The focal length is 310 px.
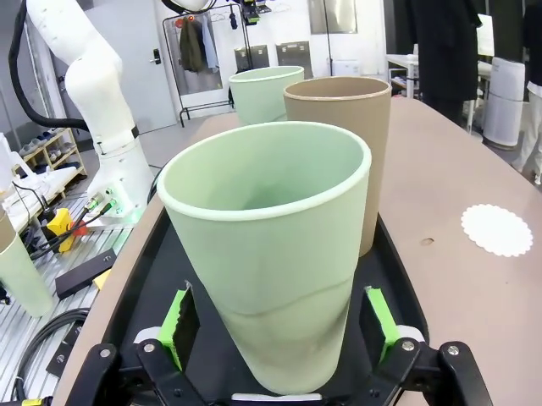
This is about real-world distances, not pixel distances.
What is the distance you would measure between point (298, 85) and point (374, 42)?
3.960 meters

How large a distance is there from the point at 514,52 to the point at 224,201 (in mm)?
4957

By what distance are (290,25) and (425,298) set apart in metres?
3.852

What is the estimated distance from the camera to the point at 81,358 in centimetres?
22.0

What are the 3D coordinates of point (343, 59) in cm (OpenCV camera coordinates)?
(89.5, -195.5, 351.3)

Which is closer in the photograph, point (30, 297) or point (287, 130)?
point (287, 130)

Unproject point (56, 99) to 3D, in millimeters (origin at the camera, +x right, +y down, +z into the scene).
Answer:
(-3353, -1754, 3673)

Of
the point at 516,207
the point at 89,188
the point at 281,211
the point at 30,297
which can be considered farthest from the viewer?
the point at 89,188

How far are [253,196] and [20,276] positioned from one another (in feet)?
1.681

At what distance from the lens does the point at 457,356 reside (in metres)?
0.081

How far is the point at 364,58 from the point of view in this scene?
3495 mm

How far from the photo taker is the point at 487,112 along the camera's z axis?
231.0cm

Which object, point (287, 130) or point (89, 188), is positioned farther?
point (89, 188)

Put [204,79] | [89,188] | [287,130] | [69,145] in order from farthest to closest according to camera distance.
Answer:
1. [204,79]
2. [69,145]
3. [89,188]
4. [287,130]

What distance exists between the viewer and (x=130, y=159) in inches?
25.55

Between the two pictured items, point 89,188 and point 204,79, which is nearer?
point 89,188

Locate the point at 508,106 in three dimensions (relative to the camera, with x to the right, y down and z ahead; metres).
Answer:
(2.118, -0.953, 2.062)

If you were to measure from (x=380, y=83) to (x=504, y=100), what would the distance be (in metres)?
2.841

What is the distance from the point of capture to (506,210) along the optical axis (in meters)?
0.313

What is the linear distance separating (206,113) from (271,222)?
4.194m

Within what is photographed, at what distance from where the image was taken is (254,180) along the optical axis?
14.9 centimetres

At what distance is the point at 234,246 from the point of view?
88mm

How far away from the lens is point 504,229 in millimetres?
285
